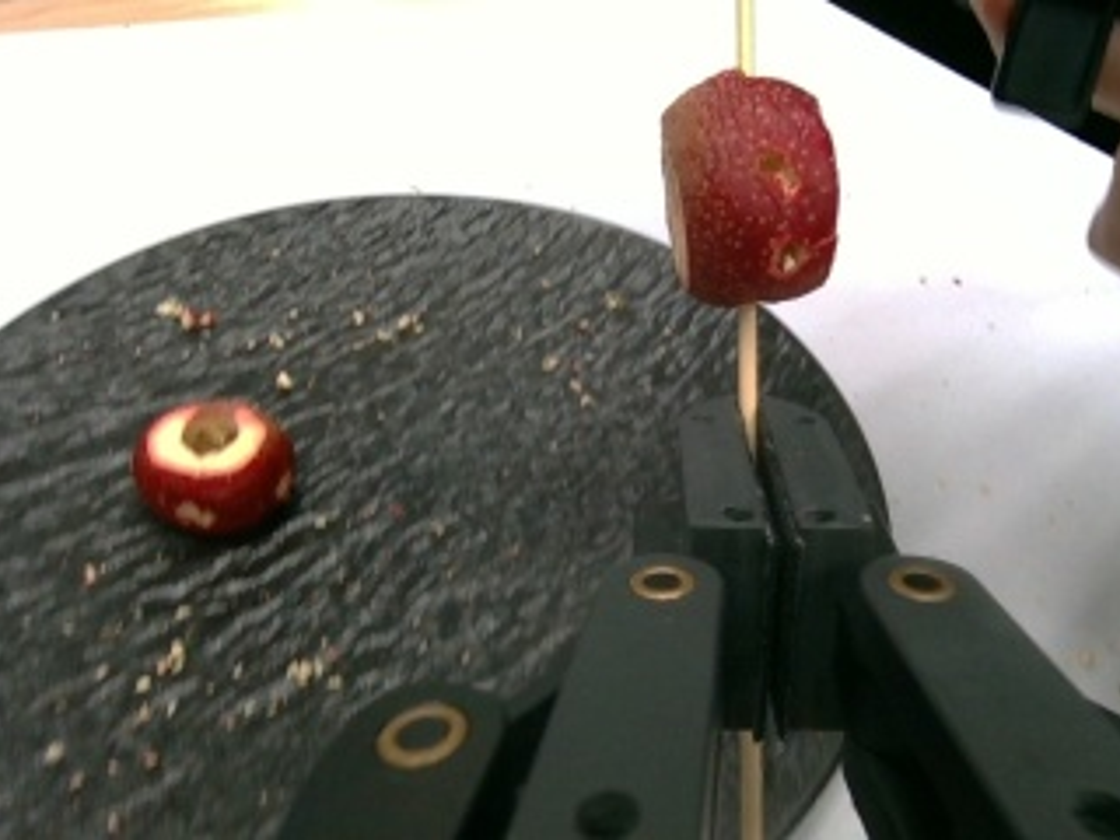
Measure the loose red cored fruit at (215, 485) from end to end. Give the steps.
Physical size ≈ 2.8 cm
Edge pixels: (215, 400), (215, 533)
Size in the image = 533 − 400 = 133 px
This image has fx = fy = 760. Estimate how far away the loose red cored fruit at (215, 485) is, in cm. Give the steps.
Distance = focal length × physical size ÷ size in the image = 760 × 2.8 ÷ 133 = 16.0 cm
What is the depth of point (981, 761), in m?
0.051
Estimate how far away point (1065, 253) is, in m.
0.327
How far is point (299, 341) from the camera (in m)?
0.200
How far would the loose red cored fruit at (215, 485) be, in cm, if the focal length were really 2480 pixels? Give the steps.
Distance = focal length × physical size ÷ size in the image = 2480 × 2.8 ÷ 133 = 52.2 cm
